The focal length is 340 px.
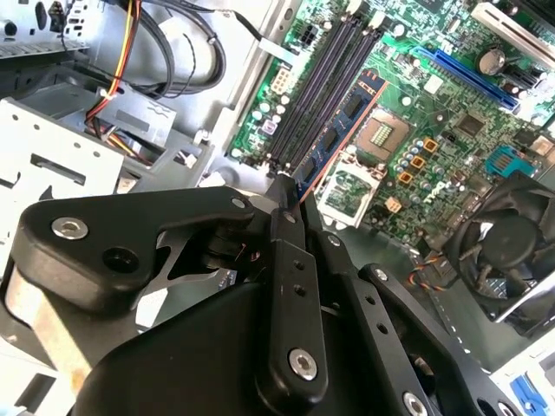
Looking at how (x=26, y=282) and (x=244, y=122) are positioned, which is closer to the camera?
(x=26, y=282)

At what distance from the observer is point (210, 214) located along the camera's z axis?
0.319 ft

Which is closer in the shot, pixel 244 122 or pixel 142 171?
pixel 142 171

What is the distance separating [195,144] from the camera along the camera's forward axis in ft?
1.031

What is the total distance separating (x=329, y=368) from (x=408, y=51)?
282mm

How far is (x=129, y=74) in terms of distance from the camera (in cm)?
29.9

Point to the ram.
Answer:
(341, 120)

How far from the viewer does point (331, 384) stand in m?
0.069

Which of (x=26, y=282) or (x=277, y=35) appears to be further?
(x=277, y=35)

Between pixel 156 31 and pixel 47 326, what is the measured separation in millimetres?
254

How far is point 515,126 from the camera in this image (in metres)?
0.313

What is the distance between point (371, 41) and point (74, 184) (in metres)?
0.240

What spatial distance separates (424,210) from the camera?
1.163 feet

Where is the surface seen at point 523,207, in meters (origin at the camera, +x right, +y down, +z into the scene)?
(0.188, 0.000, 0.259)

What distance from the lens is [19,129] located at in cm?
17.1

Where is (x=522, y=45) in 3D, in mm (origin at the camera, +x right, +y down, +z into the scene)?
(197, -130, 271)

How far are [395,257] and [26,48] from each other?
353 millimetres

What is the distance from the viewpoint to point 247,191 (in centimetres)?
35.5
